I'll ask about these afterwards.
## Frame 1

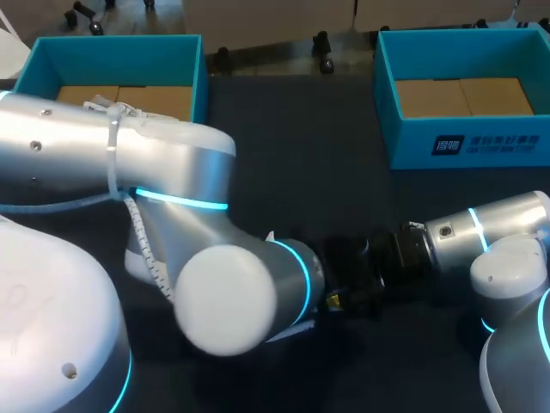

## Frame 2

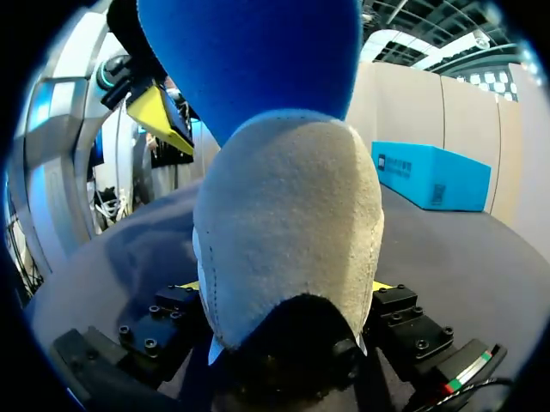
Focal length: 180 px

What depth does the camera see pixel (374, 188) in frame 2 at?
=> roughly 0.06 m
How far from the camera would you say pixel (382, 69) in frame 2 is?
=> roughly 1.24 m
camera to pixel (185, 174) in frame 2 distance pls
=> roughly 1.37 m
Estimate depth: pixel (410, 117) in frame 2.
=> roughly 1.33 m
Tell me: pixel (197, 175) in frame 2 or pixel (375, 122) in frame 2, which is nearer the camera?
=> pixel (375, 122) in frame 2
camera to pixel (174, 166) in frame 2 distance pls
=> roughly 1.24 m
